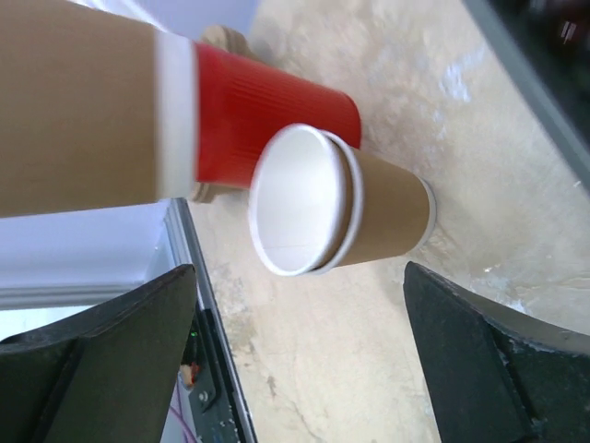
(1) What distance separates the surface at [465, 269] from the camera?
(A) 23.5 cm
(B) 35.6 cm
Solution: A
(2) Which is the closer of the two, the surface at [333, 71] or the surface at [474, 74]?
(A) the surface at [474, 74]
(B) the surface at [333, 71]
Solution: A
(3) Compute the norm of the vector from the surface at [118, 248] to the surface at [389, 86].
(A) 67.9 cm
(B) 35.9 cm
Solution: A
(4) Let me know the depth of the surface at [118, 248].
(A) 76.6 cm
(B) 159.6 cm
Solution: A
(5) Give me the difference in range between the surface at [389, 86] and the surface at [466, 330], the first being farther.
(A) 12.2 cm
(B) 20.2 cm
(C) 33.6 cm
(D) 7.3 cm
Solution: B
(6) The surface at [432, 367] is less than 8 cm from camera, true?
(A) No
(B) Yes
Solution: A
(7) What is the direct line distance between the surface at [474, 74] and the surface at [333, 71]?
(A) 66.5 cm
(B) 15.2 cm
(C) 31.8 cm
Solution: B
